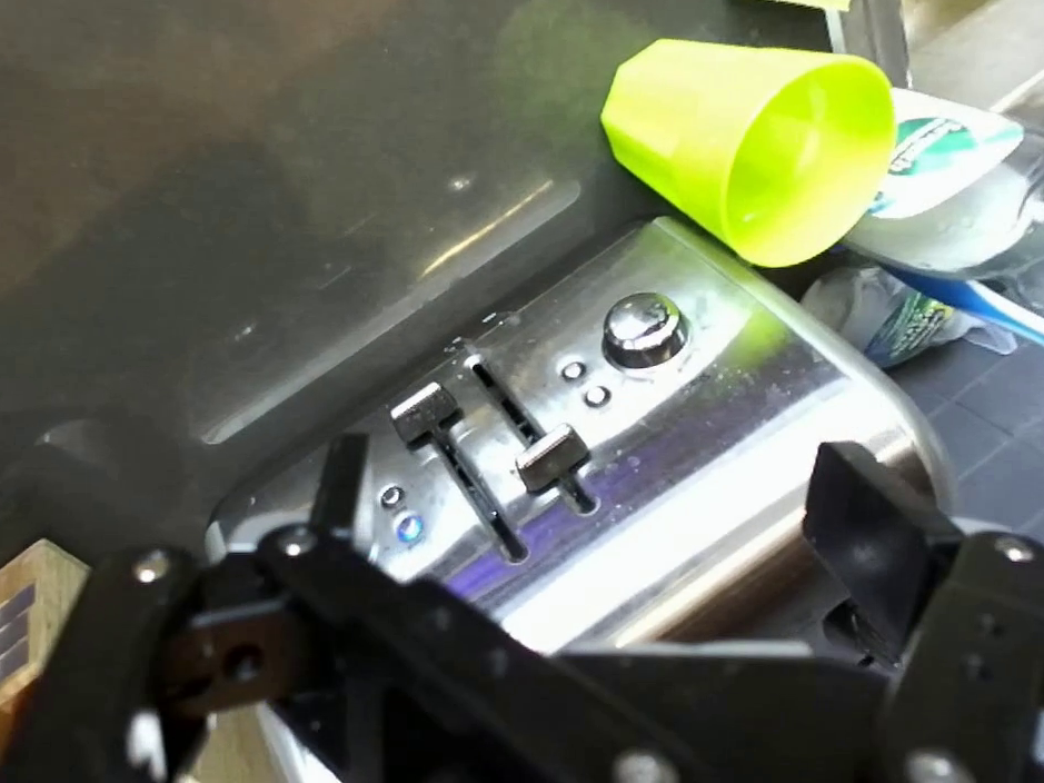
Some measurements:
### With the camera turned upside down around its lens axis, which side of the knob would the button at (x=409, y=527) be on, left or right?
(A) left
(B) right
B

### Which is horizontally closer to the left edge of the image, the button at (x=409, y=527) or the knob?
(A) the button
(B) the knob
A

